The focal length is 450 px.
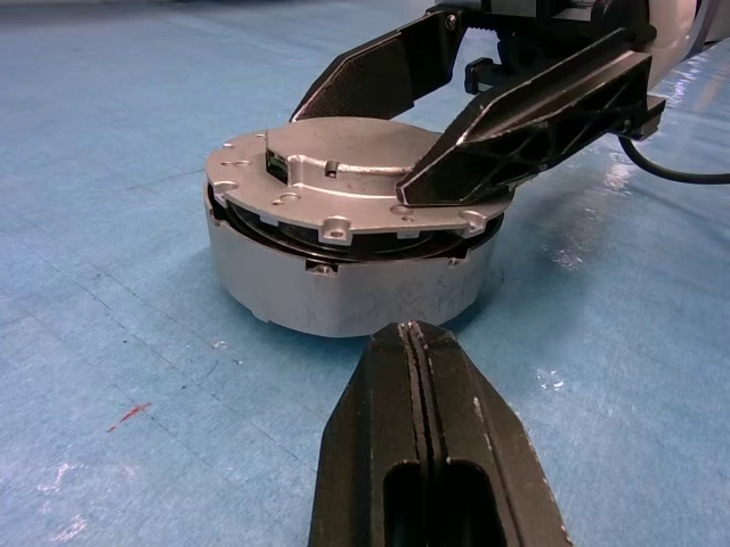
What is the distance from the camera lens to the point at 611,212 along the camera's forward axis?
22.5 cm

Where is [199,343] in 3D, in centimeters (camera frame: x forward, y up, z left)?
(13.3, -1.9, 4.9)

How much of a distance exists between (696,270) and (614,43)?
12.0 cm

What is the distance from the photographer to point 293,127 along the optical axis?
0.454ft

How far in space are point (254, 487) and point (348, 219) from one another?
65 millimetres

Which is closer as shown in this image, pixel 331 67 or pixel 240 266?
pixel 240 266

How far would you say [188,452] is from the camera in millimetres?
107

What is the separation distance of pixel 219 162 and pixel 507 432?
0.343 feet

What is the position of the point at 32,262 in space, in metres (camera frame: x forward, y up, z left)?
(0.153, 0.006, 0.114)

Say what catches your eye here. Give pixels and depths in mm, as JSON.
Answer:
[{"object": "motor housing", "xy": [354, 285], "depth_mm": 111}]

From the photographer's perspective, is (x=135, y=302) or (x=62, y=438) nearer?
(x=62, y=438)

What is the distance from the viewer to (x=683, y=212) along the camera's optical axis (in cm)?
23.5

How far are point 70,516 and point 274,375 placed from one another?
0.054 metres

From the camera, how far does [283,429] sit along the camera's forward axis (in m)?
0.114

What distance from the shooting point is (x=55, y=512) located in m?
0.094

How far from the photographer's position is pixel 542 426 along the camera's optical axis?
0.393ft

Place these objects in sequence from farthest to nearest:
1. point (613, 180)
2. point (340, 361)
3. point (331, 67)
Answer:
point (613, 180), point (331, 67), point (340, 361)

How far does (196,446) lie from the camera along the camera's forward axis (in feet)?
0.354
